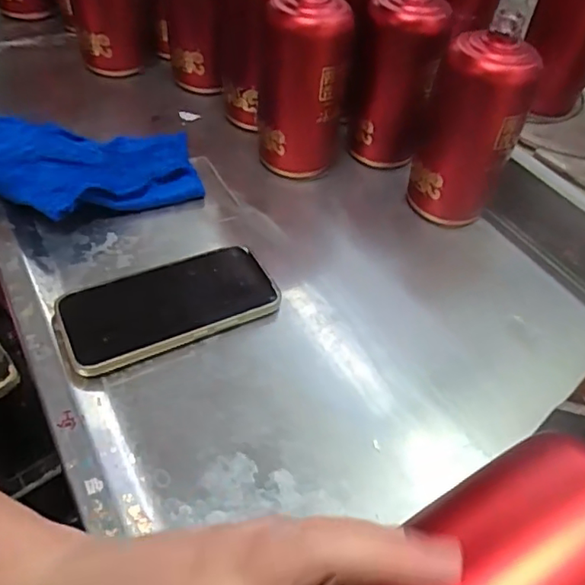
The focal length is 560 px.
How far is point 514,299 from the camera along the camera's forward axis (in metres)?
0.49

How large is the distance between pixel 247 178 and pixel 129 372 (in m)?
0.23

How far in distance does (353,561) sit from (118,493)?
18.6 centimetres

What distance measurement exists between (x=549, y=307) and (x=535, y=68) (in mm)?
201

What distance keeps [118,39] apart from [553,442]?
0.66 m

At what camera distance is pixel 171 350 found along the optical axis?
0.41m

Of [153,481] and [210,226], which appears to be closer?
[153,481]

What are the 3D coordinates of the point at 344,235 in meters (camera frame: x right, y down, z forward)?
(0.048, -0.053, 0.514)

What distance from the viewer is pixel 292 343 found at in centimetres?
42.5

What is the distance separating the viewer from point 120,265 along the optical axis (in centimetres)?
46.1

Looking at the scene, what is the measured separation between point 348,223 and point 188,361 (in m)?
0.20

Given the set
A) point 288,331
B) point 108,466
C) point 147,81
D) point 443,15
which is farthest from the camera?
point 147,81

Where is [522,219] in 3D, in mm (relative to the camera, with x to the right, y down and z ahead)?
(231, -73, 556)

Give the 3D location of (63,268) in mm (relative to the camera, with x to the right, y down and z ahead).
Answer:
(-182, -20, 452)

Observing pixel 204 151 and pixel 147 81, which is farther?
pixel 147 81

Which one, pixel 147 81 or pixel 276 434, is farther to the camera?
pixel 147 81

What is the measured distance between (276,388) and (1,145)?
31.6cm

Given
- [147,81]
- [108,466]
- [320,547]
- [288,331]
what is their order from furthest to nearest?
[147,81], [288,331], [108,466], [320,547]

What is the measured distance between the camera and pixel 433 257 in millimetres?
512

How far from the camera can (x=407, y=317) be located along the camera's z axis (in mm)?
476

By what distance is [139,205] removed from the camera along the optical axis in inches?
19.58

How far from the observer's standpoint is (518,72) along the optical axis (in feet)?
1.43

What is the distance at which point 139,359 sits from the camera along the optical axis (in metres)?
0.40
